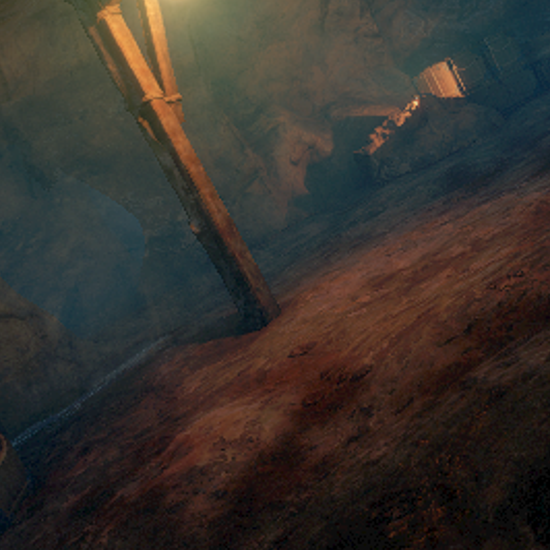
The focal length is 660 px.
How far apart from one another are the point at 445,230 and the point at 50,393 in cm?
604

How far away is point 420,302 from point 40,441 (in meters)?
5.01

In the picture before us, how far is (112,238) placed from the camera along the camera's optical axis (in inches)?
871

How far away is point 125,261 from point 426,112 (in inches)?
445

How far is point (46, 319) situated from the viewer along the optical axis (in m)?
10.6

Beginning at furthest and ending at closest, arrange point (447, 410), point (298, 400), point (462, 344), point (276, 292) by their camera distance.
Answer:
point (276, 292), point (298, 400), point (462, 344), point (447, 410)

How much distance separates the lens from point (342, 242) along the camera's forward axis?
1019 centimetres

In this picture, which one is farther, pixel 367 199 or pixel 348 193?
pixel 348 193

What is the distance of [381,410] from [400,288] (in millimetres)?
2256

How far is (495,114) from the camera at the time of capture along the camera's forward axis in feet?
45.4

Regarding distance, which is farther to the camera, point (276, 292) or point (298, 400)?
point (276, 292)

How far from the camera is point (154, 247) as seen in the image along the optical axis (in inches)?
637

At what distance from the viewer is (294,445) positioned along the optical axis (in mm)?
4562

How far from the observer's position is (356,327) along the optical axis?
5.97 meters

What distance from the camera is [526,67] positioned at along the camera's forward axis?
15162 mm

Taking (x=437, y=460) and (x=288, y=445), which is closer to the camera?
(x=437, y=460)

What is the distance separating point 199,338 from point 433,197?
4.27m

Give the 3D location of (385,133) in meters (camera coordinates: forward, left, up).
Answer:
(14.96, -2.63, 3.34)

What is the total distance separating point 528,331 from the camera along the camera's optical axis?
4109 mm

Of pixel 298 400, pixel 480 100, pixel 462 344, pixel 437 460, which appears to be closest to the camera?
pixel 437 460

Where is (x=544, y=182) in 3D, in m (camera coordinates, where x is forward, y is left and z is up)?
(7.25, -3.13, 1.07)

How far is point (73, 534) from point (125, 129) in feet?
34.1

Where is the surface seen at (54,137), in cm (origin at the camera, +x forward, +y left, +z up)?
(1510, 481, 314)
